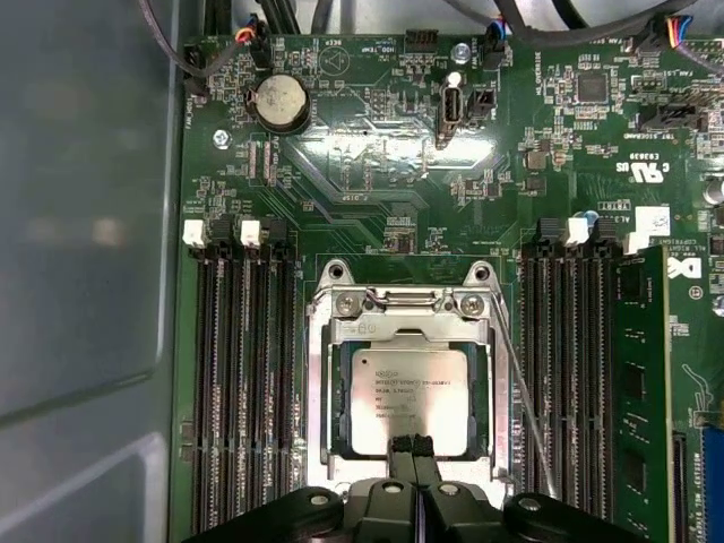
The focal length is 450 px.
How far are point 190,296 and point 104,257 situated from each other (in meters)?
0.043

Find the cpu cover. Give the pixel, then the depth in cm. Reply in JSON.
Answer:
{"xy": [332, 390], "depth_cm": 16.8}

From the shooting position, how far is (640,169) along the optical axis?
173mm

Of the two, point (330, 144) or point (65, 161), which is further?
point (330, 144)

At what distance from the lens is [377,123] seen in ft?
0.579

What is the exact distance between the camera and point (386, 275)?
0.173 m

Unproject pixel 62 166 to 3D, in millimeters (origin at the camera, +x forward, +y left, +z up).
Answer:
(114, 76, 29)

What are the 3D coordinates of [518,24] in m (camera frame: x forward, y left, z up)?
(0.157, -0.056, 0.090)

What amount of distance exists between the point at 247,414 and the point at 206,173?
9.5 centimetres

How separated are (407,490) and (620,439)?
9.6 centimetres

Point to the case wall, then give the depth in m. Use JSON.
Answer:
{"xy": [80, 282], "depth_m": 0.121}

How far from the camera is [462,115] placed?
176mm

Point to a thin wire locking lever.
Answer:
(531, 415)

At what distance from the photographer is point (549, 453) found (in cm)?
16.5

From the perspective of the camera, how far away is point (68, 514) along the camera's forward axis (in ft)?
0.397

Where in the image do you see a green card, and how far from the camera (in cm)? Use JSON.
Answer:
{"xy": [639, 385], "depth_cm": 14.8}

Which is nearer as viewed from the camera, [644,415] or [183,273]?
[644,415]

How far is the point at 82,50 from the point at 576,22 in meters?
0.179

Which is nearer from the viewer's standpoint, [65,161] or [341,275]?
[65,161]

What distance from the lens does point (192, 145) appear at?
0.178 m

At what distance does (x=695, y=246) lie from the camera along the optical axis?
6.72 inches
